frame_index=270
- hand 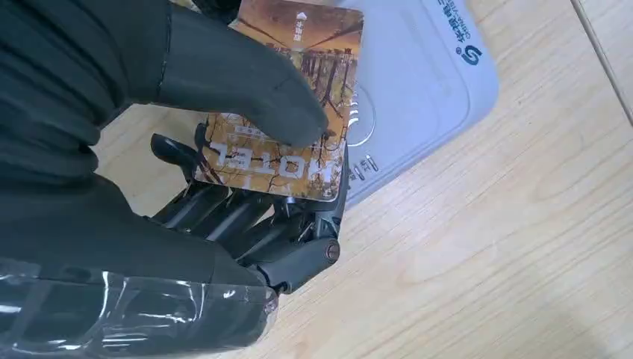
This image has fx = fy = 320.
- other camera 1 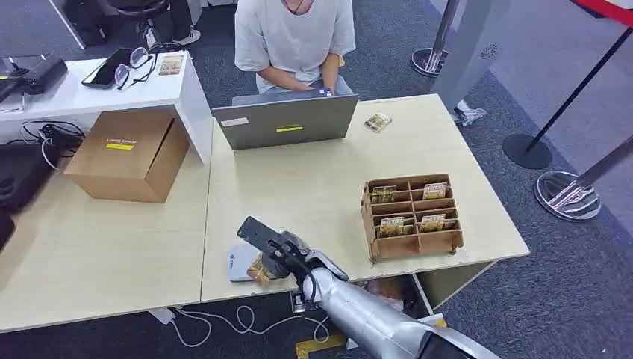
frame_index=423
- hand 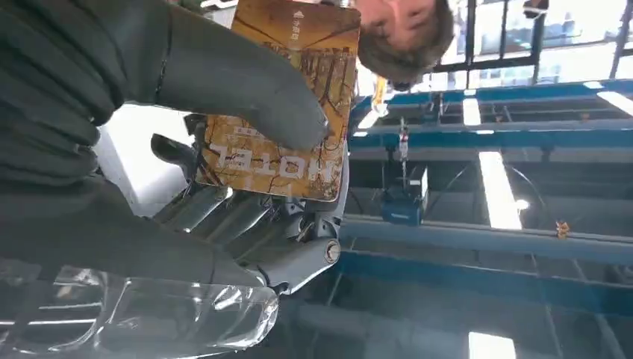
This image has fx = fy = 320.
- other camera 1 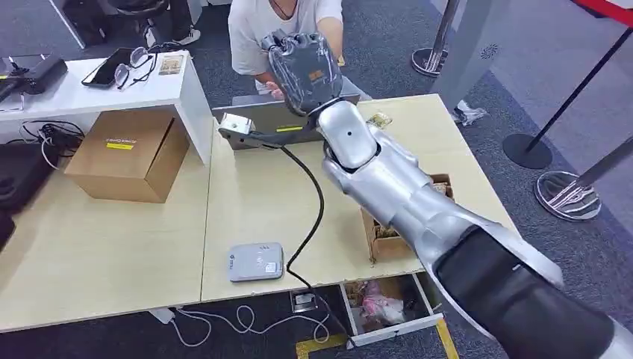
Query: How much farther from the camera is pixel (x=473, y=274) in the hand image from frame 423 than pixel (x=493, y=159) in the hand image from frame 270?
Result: 174.9 cm.
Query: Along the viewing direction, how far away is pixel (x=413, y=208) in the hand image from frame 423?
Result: About 215.9 cm.
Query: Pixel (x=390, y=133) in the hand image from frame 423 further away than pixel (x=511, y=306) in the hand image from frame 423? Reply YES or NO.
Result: YES.
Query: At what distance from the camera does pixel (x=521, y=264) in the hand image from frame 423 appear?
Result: About 222.0 cm.
